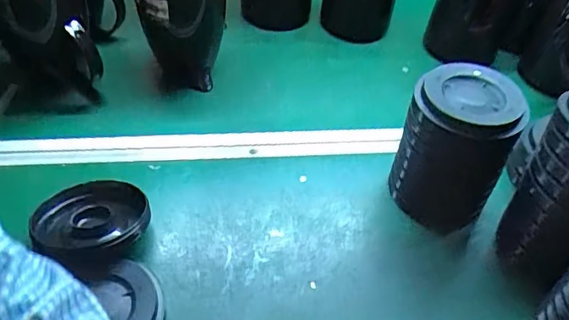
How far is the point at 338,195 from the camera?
2.097ft

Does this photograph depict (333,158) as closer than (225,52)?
Yes

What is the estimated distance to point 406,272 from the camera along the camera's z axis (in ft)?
1.856

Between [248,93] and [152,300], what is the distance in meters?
0.431

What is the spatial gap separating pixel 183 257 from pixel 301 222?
0.147 meters

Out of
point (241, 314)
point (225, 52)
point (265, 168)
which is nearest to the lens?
point (241, 314)

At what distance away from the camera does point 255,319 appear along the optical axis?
1.714 ft

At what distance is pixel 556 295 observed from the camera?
20.20 inches

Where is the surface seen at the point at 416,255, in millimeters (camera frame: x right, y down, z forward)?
(154, 111, 586)

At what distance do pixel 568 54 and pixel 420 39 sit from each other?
0.246 m

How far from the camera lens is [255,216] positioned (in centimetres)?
61.1

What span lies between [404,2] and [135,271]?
2.403 ft

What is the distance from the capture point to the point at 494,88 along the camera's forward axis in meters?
0.564

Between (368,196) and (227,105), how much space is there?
31.6cm

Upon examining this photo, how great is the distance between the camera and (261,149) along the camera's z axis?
2.254ft

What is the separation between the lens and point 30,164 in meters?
0.632

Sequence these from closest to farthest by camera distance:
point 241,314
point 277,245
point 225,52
point 241,314 → point 277,245 → point 225,52

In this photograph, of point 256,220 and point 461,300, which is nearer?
point 461,300

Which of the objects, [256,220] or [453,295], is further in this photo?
[256,220]

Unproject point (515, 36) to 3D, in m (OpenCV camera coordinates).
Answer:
(0.399, -0.213, 0.869)

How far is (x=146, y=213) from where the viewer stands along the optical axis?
22.29 inches

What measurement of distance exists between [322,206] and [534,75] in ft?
1.512

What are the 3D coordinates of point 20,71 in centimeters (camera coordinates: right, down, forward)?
(-41.2, -13.8, 78.6)
